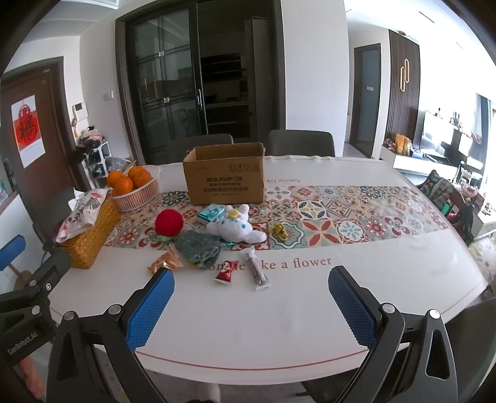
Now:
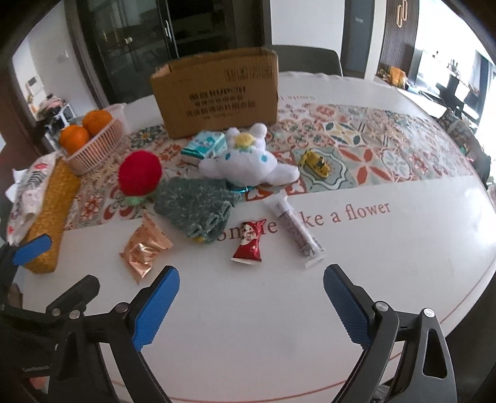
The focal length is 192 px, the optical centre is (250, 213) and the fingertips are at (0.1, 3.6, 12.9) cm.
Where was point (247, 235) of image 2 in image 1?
[225, 267]
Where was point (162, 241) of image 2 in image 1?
[176, 262]
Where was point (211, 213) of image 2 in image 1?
[206, 251]
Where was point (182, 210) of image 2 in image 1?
[191, 249]
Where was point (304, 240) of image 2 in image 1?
[257, 274]
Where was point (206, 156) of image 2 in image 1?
[212, 220]
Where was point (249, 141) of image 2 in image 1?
[236, 214]
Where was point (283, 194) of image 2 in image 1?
[252, 248]
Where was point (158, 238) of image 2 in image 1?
[175, 260]
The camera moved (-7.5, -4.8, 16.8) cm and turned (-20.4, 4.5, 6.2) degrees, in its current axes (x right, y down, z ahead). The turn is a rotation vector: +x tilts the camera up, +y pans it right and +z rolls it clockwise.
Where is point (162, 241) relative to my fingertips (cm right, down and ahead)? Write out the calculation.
Same point in image 1: (176, 262)
Lens distortion: too large to triangulate
Depth ~ 21.7 cm
Right of the camera ~ -11.0 cm
Down from the camera ~ 3.5 cm
From the fingertips = (right, down, depth) - fingertips = (-11.0, 3.5, 21.7) - (0.1, 3.6, 12.9) = (-11.1, -0.1, 8.8) cm
Is that point where the fingertips would close? no
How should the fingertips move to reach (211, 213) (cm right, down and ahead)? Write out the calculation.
Same point in image 1: (206, 251)
Lens distortion: small
With the camera's turn undone = (206, 251) rotated by (20.4, -4.5, -6.2) degrees = (191, 188)
Parallax in y = 188 - 213 = -25 px
Pixels from centre = 188 - 213 = -25 px
Depth = (focal length * move down - pixels from centre * move ahead) / parallax = (192 * (-4.8) - (-25) * 16.8) / (-25) = (-921.6 - (-420)) / (-25) = -501.6 / (-25) = 20.1 cm
Right of the camera = (x - centre x) * depth / focal length = (211 - 250) * 20.1 / 192 = -4.1 cm
Down from the camera = (y - centre y) * depth / focal length = (213 - 213) * 20.1 / 192 = 0.0 cm
From the fingertips = (right, down, depth) - fingertips = (-4.1, 0.0, 20.1) - (0.1, 3.6, 12.9) = (-4.2, -3.6, 7.2) cm
Is that point where the fingertips would close? no
